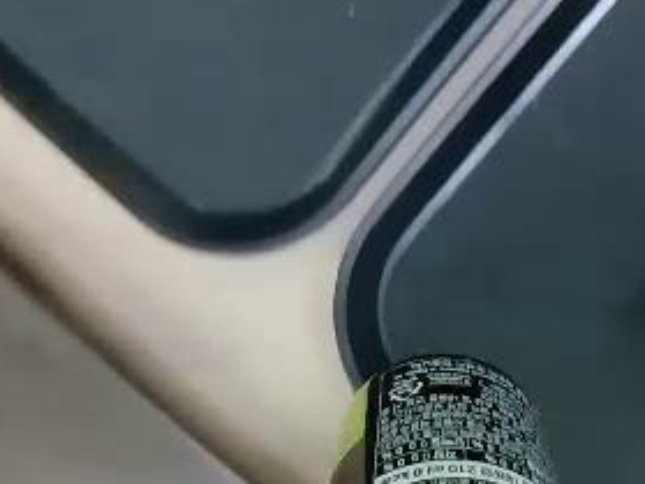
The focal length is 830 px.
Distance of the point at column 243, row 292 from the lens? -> 32.6 centimetres
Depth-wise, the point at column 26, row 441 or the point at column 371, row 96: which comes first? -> The point at column 371, row 96
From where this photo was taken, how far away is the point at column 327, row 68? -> 30.2 centimetres
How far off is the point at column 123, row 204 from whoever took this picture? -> 32.9 centimetres
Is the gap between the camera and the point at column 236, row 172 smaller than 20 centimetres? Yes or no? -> No
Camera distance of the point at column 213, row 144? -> 31.7 centimetres
